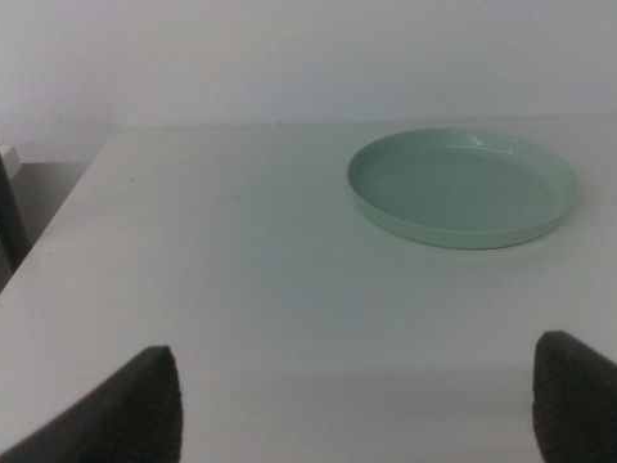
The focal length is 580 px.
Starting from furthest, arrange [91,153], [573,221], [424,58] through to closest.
[91,153], [424,58], [573,221]

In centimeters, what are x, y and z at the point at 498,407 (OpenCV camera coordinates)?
(9.8, 9.0, 29.6)

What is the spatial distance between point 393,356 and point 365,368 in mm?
19

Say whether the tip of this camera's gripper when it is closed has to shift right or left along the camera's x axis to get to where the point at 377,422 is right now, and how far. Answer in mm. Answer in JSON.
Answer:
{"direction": "right", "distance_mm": 24}

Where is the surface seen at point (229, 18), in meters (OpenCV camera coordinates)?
(-0.077, -0.209, 0.579)

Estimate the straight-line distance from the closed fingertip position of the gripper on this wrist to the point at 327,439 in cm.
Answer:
18.1

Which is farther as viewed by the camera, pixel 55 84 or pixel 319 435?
pixel 55 84

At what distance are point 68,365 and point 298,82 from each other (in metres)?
0.38

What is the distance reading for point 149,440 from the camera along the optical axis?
103mm

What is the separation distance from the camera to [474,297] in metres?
0.37

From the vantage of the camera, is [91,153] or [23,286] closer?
[23,286]

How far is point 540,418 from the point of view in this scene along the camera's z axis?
0.11 m

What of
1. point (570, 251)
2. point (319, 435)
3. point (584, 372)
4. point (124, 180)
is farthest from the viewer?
point (124, 180)

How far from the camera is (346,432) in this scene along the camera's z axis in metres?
0.29

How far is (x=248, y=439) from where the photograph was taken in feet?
0.94

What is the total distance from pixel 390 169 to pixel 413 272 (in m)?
0.16

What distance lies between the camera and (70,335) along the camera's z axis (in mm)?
360

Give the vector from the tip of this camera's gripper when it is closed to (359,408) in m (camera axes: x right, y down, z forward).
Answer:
(0.015, 0.060, 0.181)

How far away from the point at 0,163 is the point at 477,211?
1.151 ft

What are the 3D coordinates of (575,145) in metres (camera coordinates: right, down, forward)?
(0.266, -0.085, 0.569)

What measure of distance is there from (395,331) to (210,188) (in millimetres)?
240

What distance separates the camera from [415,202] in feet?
1.56

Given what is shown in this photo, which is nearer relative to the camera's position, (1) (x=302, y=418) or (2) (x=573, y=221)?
(1) (x=302, y=418)

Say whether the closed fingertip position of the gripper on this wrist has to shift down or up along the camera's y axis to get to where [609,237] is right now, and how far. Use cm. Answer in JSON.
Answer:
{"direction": "up", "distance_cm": 2.7}

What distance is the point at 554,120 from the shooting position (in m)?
0.63

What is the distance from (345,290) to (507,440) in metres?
0.14

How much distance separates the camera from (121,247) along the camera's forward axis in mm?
442
